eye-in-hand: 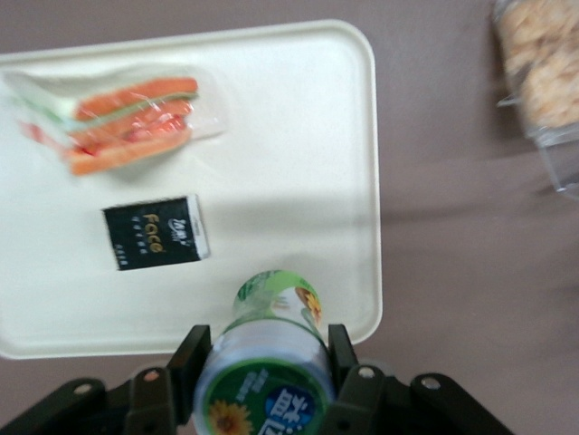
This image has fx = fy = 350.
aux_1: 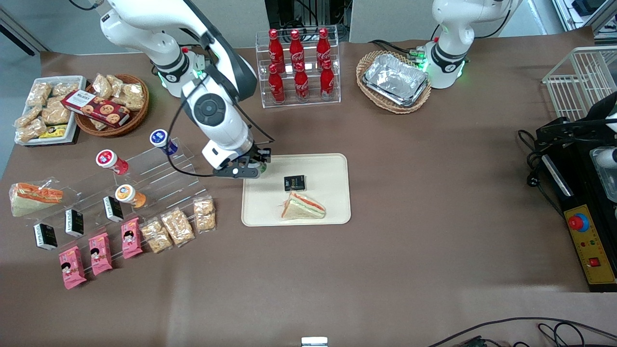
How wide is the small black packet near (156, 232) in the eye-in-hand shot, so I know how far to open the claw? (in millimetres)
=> 52 mm
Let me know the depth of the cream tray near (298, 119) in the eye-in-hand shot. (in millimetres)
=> 283 mm
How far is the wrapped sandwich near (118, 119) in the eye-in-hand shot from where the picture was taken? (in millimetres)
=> 229 mm
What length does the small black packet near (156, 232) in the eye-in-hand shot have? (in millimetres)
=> 76 mm
